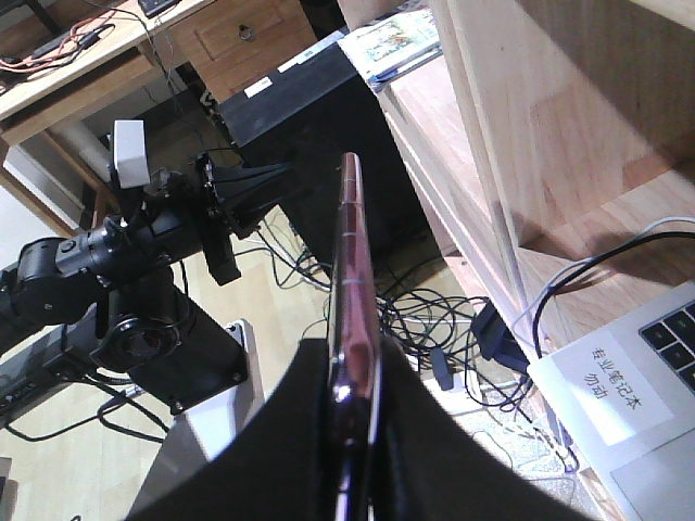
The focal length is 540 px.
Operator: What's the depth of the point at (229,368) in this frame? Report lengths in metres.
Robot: Approximately 0.582 m.
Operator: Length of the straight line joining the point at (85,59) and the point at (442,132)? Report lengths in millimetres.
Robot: Approximately 1374 mm.
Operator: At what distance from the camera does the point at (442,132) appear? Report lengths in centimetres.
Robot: Approximately 69.0 cm.
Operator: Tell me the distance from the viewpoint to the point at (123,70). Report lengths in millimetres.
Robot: Approximately 1650 mm.
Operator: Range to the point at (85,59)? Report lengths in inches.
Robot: Approximately 64.1 in.
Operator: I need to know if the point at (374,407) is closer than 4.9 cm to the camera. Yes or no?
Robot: No.
